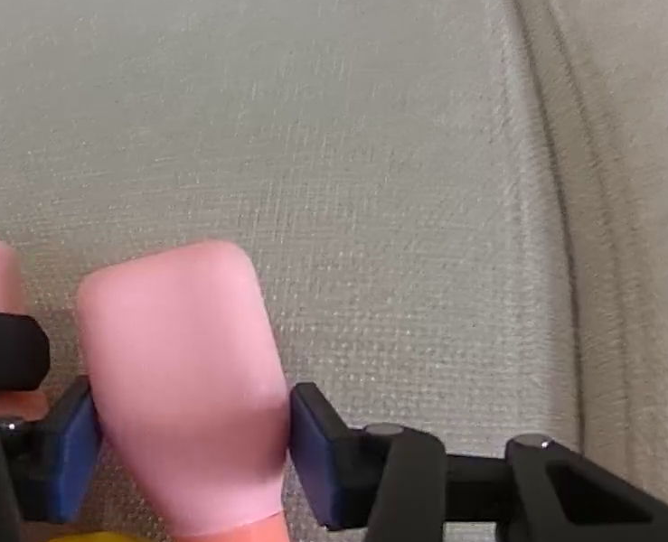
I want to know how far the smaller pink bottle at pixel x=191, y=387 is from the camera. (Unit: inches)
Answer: 4.9
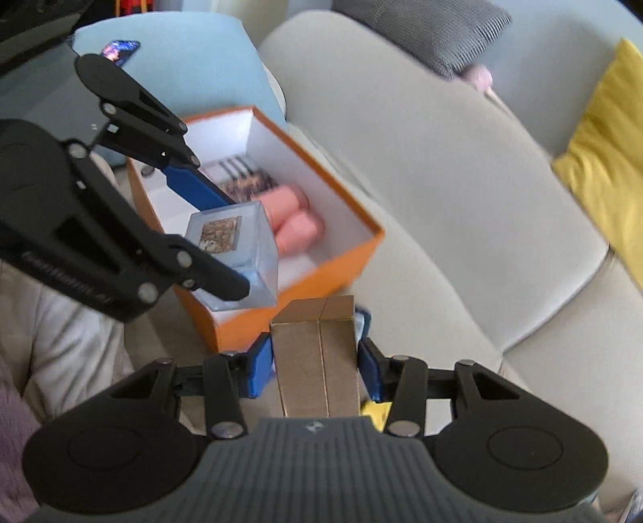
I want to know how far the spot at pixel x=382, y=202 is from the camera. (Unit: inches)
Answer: 22.2
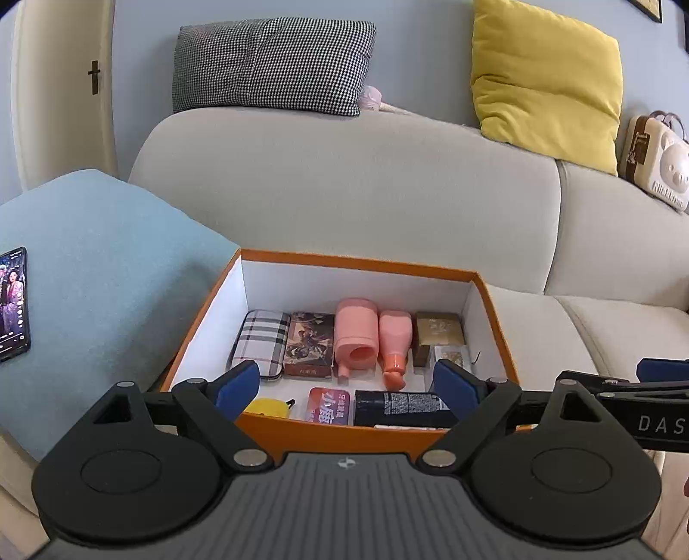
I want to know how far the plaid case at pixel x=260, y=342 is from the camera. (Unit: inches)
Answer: 14.5
